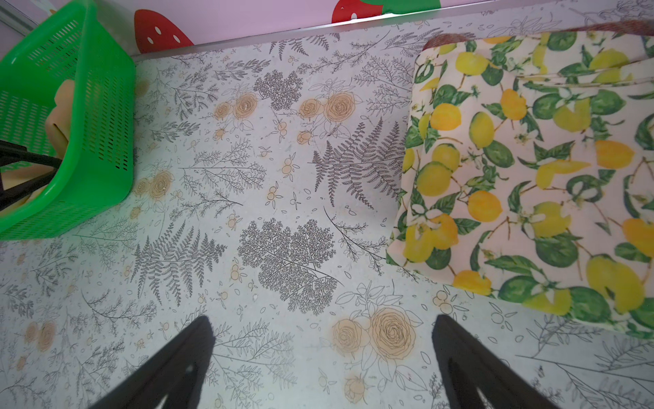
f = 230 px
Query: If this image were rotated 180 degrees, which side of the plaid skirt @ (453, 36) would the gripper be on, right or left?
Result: right
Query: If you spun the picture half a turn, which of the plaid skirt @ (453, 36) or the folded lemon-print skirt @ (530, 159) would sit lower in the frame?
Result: the plaid skirt
